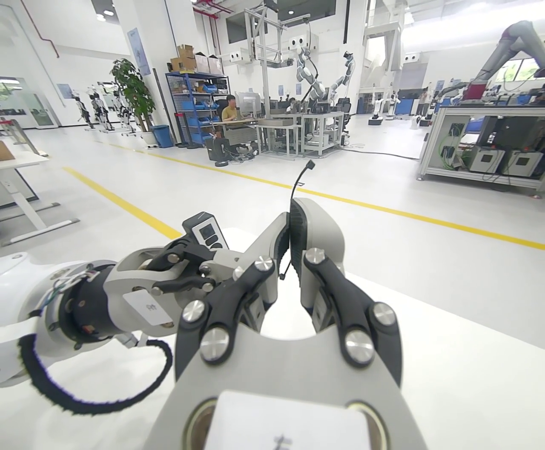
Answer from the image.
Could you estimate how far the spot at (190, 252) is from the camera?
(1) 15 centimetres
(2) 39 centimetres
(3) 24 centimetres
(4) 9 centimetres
(1) 15 centimetres
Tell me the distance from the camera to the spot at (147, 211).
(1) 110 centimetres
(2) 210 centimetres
(2) 210 centimetres
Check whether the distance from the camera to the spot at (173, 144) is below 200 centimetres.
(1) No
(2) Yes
(1) No
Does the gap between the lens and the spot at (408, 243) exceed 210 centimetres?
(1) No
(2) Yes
(1) No
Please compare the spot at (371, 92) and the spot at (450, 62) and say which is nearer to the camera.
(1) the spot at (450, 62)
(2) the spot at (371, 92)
(1) the spot at (450, 62)
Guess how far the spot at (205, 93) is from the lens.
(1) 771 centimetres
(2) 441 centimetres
(2) 441 centimetres
